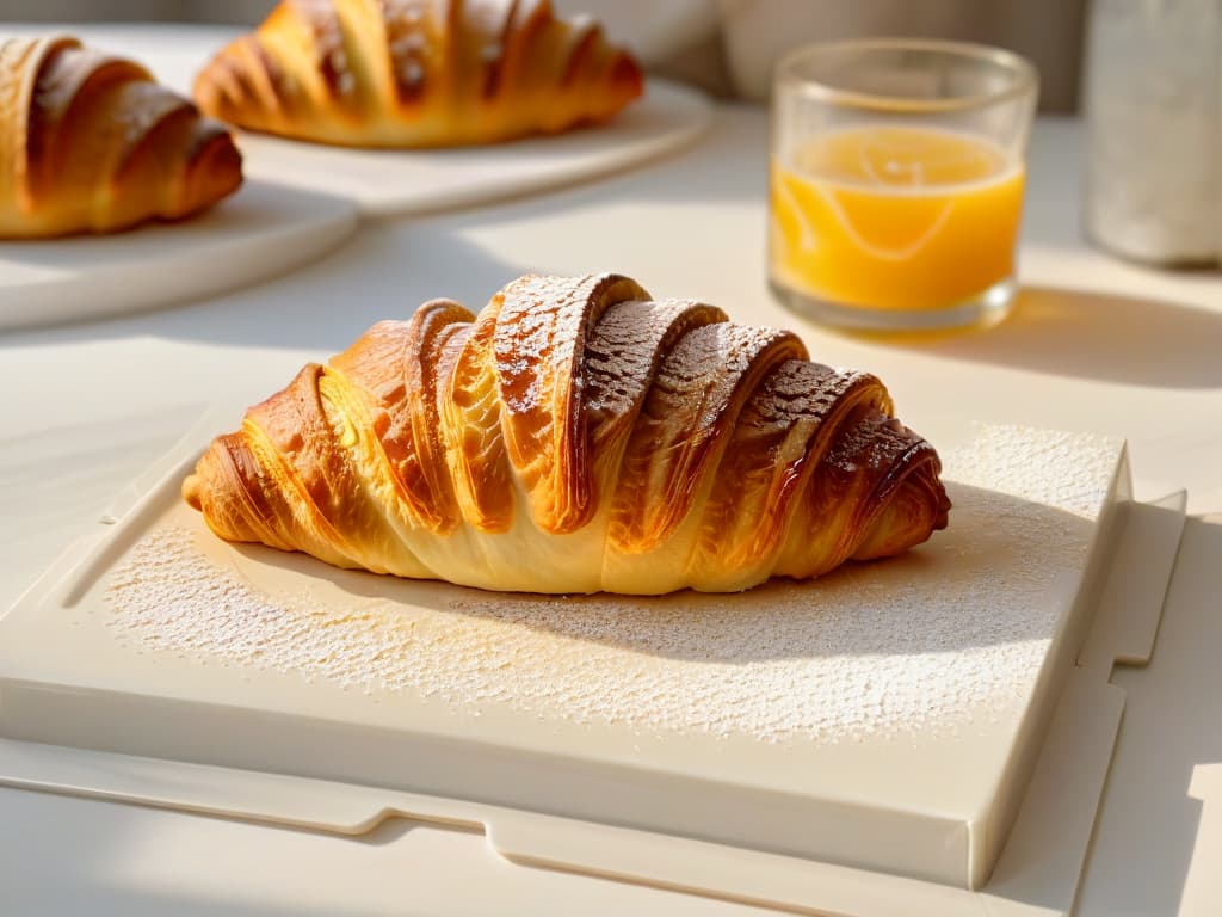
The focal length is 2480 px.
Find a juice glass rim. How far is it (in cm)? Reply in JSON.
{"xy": [902, 102], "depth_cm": 68.7}
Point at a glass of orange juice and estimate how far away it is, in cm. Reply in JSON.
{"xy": [899, 182], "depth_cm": 70.2}
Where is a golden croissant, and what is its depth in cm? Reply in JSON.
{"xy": [573, 451], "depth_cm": 54.3}
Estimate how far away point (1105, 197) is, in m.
0.777
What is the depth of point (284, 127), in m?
0.851
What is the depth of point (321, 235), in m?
0.777
